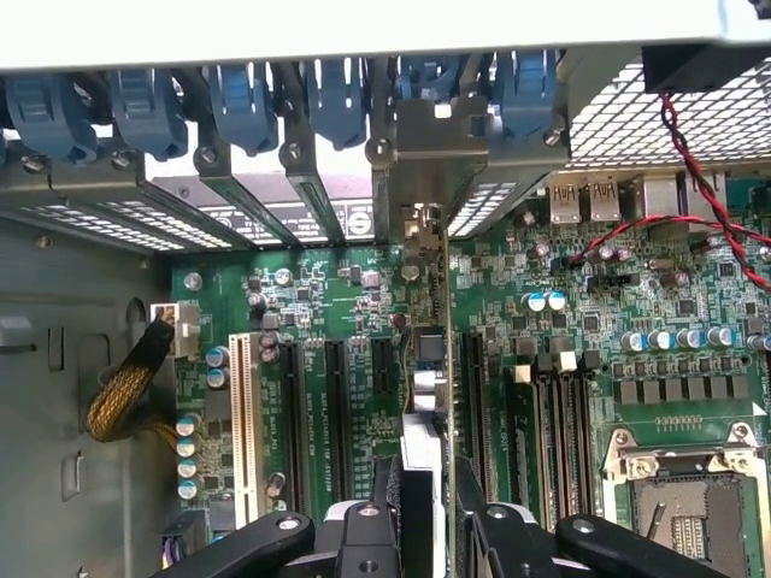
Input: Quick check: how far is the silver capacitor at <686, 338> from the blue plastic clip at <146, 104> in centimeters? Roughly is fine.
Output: Somewhere around 23 centimetres.
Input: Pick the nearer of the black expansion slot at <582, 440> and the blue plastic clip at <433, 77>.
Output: The blue plastic clip is the nearer one.
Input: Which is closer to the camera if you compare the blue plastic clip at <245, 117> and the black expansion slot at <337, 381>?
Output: The nearer one is the blue plastic clip.
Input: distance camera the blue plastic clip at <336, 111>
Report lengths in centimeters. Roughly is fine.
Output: I'd estimate 10 centimetres.
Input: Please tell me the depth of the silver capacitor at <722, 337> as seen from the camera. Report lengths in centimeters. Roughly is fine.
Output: Maybe 21 centimetres.
